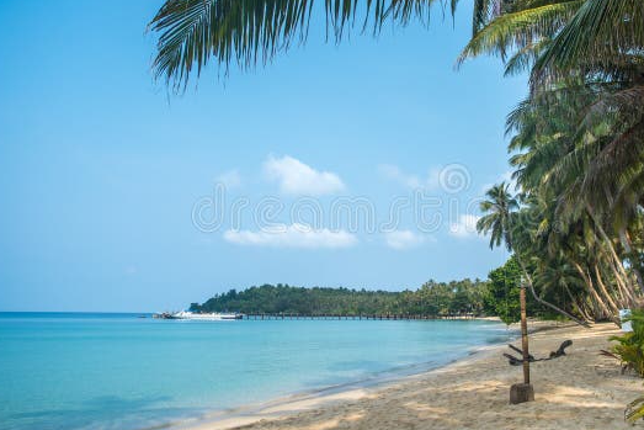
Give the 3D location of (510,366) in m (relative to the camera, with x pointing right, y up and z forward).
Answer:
(5.09, -4.06, 12.15)

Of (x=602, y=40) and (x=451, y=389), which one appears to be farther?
(x=451, y=389)

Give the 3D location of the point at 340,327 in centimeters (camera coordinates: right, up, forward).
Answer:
(326, -1730, 7320)

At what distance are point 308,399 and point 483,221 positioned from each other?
31.9 m

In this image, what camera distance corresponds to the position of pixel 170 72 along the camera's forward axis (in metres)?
2.08

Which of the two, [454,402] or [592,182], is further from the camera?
[592,182]

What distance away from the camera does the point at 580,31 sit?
11.0 feet

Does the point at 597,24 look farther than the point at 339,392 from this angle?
No

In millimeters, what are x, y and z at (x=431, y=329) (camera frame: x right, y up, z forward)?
(13892, -14249, 57473)

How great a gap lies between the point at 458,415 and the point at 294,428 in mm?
2533

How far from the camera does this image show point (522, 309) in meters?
7.09

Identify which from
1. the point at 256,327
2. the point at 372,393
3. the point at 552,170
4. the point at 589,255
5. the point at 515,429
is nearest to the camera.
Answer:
the point at 515,429

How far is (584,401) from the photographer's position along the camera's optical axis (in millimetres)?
6373

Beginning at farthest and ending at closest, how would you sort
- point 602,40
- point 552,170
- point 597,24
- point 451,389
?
1. point 552,170
2. point 451,389
3. point 602,40
4. point 597,24

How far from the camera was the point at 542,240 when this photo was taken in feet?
89.0

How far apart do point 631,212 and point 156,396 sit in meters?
16.6

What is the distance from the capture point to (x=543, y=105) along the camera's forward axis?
38.5 ft

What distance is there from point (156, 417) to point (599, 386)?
9.55 metres

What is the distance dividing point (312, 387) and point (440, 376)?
411 centimetres

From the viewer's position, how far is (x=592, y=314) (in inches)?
1344

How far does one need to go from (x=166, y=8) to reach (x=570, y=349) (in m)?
16.5

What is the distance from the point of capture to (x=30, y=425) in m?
11.5

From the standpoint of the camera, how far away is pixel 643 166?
473 inches
